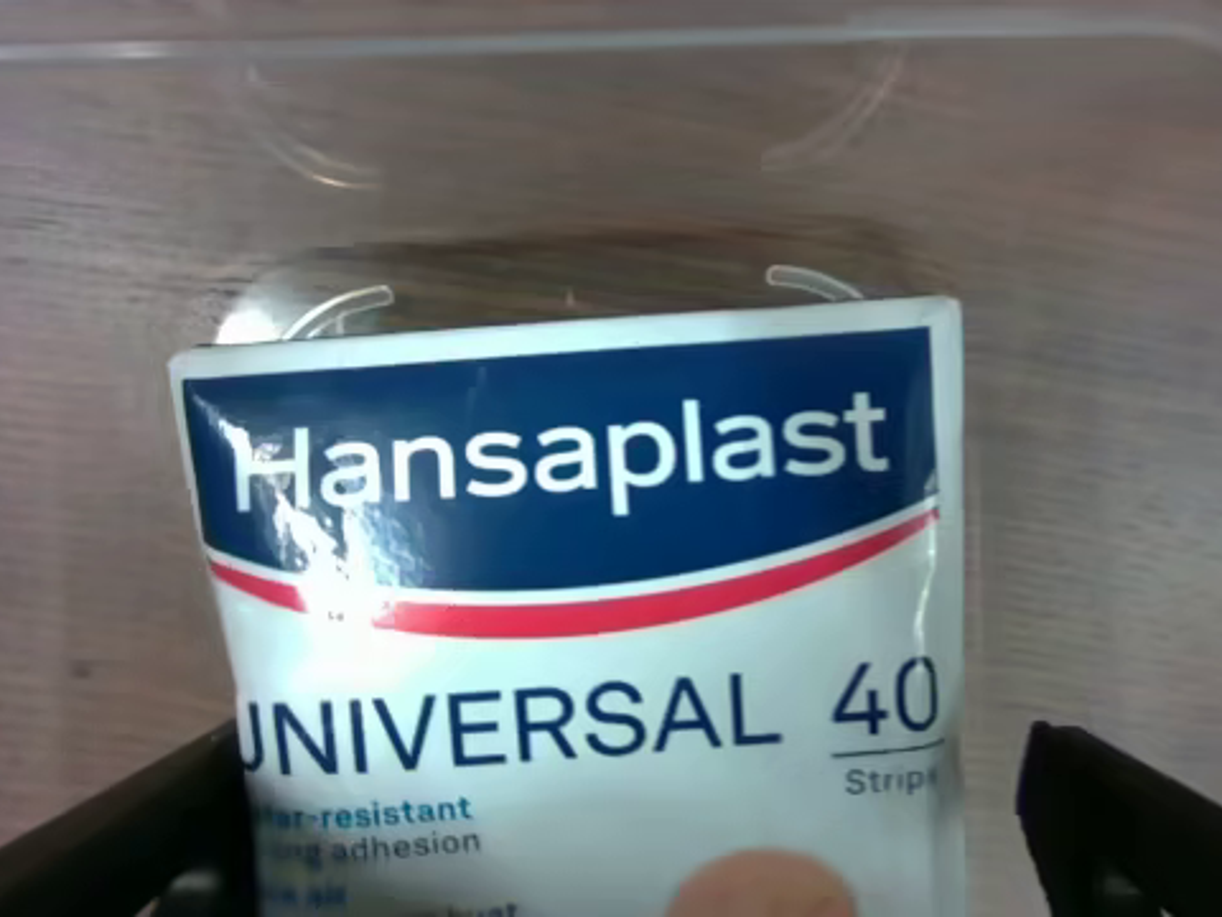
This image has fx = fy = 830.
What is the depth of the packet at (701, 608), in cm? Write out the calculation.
Actual span ≈ 7.3 cm
Edges: (221, 610), (962, 607)
Span in pixels = sqrt((962 - 221)^2 + (610 - 607)^2) = 741 px
Distance = focal length * actual span / span in pixels = 830 * 7.3 / 741 = 8.2 cm
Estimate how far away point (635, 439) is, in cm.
7.8
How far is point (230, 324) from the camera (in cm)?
11.9
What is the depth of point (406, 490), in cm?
7.7
